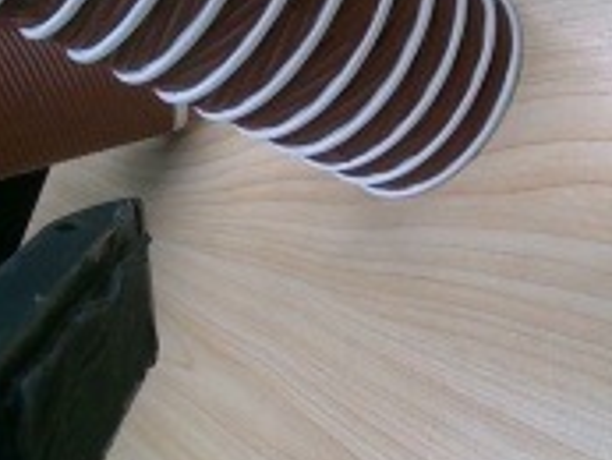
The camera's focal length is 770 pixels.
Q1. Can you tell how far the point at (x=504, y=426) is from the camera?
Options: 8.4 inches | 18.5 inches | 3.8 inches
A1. 8.4 inches

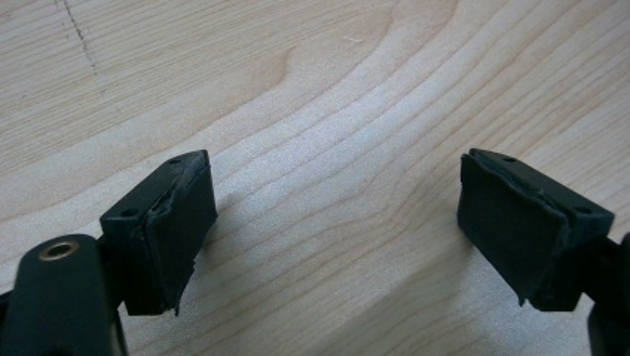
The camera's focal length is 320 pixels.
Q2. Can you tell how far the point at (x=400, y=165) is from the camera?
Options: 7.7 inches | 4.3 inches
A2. 4.3 inches

